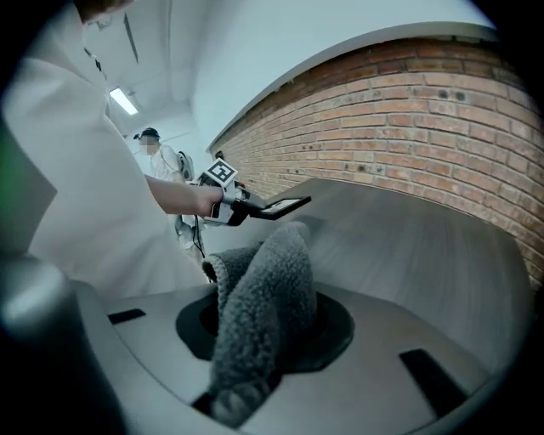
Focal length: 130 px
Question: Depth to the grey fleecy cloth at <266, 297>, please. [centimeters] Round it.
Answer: It's roughly 6 cm from the lens.

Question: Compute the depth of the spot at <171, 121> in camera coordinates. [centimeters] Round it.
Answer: The camera is 254 cm from the spot at <171, 121>.

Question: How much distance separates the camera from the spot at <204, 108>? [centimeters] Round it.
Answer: That's 182 cm.

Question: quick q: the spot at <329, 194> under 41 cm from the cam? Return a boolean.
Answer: False

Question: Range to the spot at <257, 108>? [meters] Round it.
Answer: Depth: 1.01 m.

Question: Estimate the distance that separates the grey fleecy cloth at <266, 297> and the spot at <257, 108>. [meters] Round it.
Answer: Around 1.43 m.

